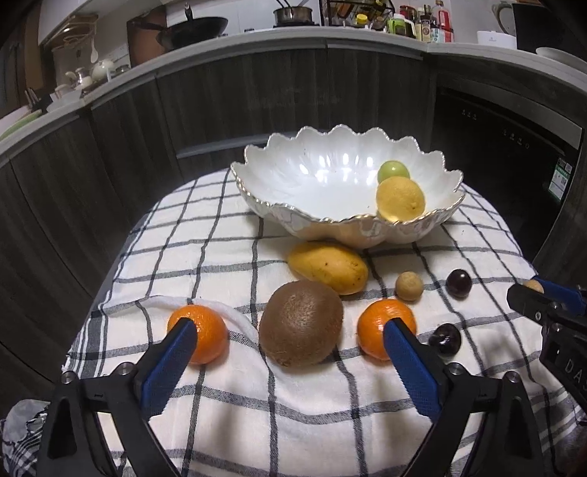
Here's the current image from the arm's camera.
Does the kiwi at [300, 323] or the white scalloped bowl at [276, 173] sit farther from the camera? white scalloped bowl
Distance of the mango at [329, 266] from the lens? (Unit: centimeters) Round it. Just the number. 19
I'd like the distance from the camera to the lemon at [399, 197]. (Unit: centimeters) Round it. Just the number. 23
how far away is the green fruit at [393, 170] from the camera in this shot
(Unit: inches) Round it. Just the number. 11
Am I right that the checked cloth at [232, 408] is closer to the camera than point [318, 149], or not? yes
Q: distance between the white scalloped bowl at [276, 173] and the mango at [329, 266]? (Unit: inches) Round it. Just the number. 8
